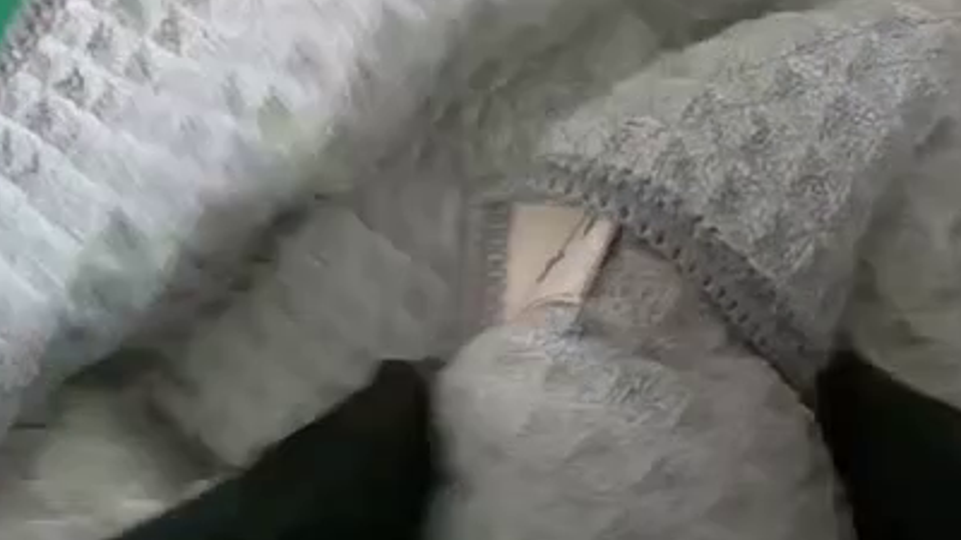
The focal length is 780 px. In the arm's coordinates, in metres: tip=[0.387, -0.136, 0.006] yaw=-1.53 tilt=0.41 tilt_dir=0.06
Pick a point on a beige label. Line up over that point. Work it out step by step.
Beige label: at (551, 260)
Where the gripper would land: (624, 403)
Gap right in the picture ≈ -0.010 m
Gap up in the picture ≈ 0.018 m
Picture right, in the arm's axes = (cos(yaw), sin(yaw)) = (cos(-1.53), sin(-1.53)) = (0.041, -0.999)
Picture up, in the arm's axes = (-sin(yaw), cos(yaw)) = (0.999, 0.041)
Move = gap right × picture right + gap up × picture up = -0.010 × (0.041, -0.999) + 0.018 × (0.999, 0.041) = (0.018, 0.011) m
Goal = tip + move = (0.387, -0.136) + (0.018, 0.011) = (0.405, -0.125) m
Length of the move = √(0.018² + 0.011²) = 0.021 m
Already lined up (within 0.02 m)? 0.021 ≥ 0.02, so no
